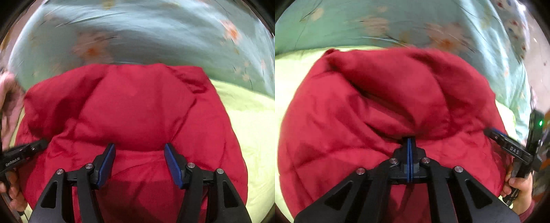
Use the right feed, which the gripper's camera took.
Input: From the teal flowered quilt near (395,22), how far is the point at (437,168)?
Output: 216 mm or so.
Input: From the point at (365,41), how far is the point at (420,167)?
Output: 223 mm or so.
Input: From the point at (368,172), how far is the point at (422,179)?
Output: 40 mm or so.
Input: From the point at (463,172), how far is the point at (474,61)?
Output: 253 mm or so.
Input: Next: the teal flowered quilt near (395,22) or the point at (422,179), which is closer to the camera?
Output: the point at (422,179)
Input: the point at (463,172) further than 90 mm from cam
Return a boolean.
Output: False
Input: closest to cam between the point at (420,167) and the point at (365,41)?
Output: That would be the point at (420,167).
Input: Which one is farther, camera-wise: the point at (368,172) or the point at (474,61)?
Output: The point at (474,61) is the more distant one.
